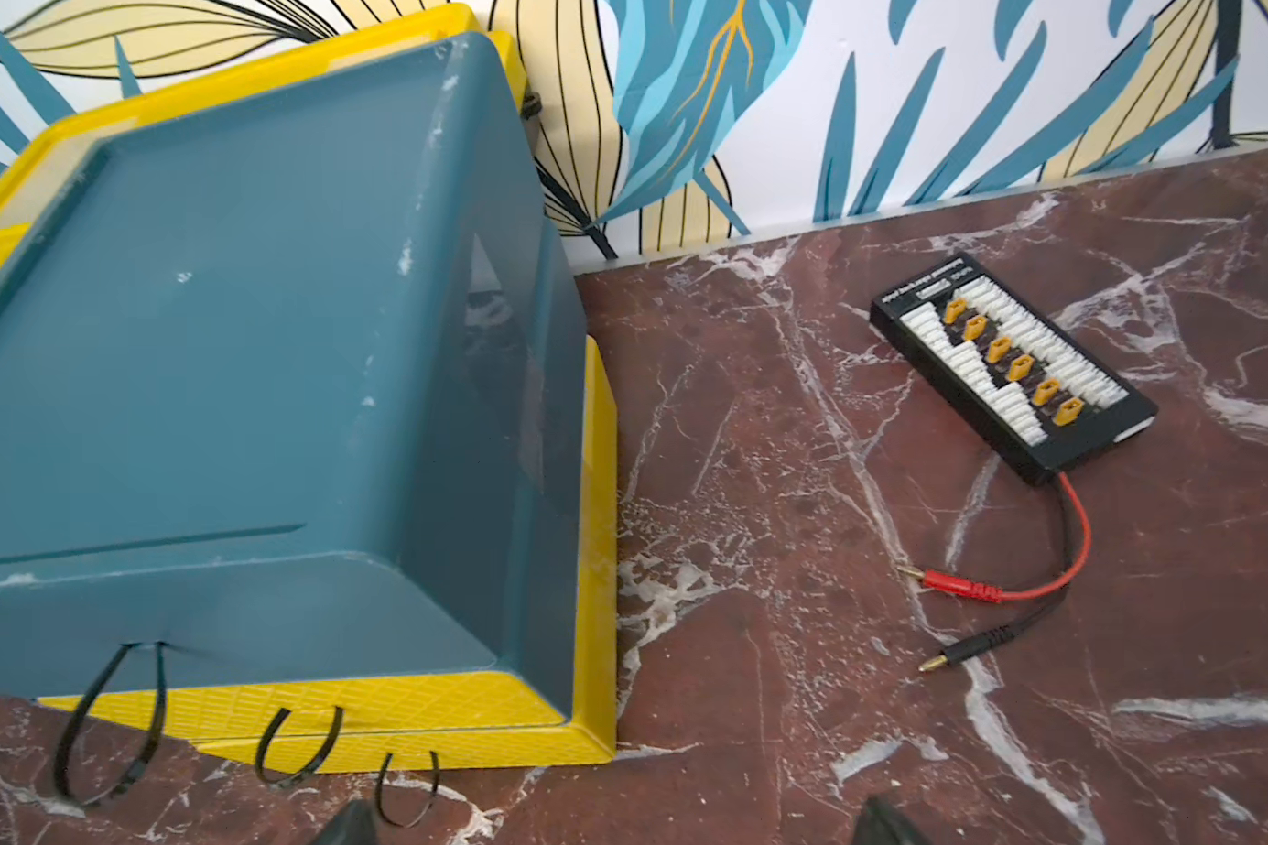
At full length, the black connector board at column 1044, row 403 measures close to 5.5 inches.
